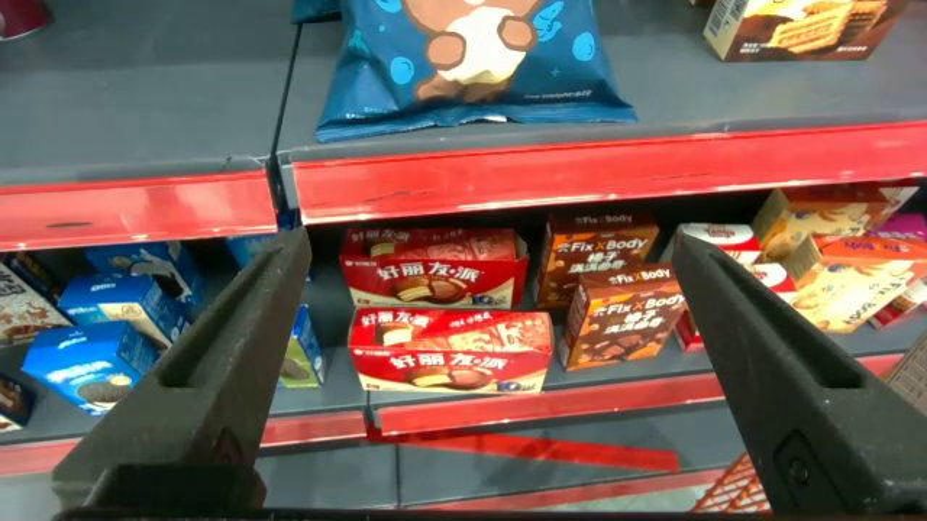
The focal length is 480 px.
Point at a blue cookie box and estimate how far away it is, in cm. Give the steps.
Pixel: (81, 355)
Edge pixels: (65, 396), (113, 322)
Size in pixels = √((113 - 65)² + (396 - 322)²) = 88 px
Actual size ≈ 10.6 cm
Distance from the camera = focal length · actual size / size in pixels = 480 · 10.6 / 88 = 57.8 cm
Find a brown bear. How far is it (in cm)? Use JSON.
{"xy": [481, 31], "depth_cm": 27.5}
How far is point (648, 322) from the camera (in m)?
0.696
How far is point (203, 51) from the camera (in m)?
0.385
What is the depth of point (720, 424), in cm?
112.6
